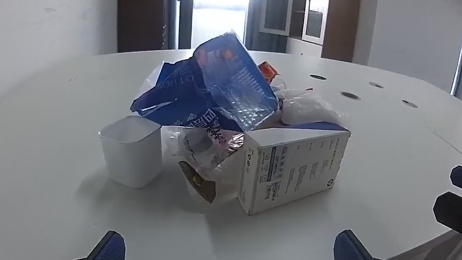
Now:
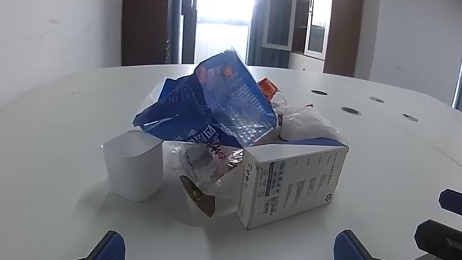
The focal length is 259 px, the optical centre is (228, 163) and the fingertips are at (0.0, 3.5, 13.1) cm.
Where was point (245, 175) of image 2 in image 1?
[246, 160]
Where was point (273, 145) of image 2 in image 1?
[274, 129]
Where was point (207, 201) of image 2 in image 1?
[207, 187]
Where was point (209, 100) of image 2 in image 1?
[209, 83]
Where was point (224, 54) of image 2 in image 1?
[224, 36]
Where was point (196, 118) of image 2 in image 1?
[195, 102]
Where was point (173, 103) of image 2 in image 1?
[171, 86]
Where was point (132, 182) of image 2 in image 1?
[131, 169]
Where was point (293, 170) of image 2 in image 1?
[295, 155]
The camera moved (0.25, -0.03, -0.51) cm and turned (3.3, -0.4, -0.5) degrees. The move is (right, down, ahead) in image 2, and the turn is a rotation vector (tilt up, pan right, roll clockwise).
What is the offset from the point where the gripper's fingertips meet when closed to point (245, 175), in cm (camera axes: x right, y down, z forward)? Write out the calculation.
Same point in image 1: (246, 160)
Lens distortion: small
With the camera's turn undone = (246, 160) rotated by (-3.3, 0.4, 0.5) degrees = (248, 175)
Shift in x = 248 - 245 = 3 px, too small to triangulate
Estimated depth ~ 23.9 cm
Right of the camera = (x - centre x) * depth / focal length = (245 - 228) * 23.9 / 259 = 1.6 cm
Down from the camera = (y - centre y) * depth / focal length = (175 - 163) * 23.9 / 259 = 1.1 cm
From the fingertips = (right, down, depth) - fingertips = (1.6, 1.1, 23.9) - (0.0, 3.5, 13.1) = (1.6, -2.4, 10.8) cm
Between the fingers? no
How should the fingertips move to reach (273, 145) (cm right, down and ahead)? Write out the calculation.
Same point in image 1: (274, 129)
Lens distortion: small
With the camera's turn undone = (274, 129) rotated by (-3.3, 0.4, 0.5) degrees = (276, 144)
Shift in x = 276 - 273 = 3 px, too small to triangulate
Estimated depth ~ 25.0 cm
Right of the camera = (x - centre x) * depth / focal length = (273 - 228) * 25.0 / 259 = 4.3 cm
Down from the camera = (y - centre y) * depth / focal length = (145 - 163) * 25.0 / 259 = -1.7 cm
From the fingertips = (right, down, depth) - fingertips = (4.3, -1.7, 25.0) - (0.0, 3.5, 13.1) = (4.3, -5.2, 11.9) cm
Between the fingers? no
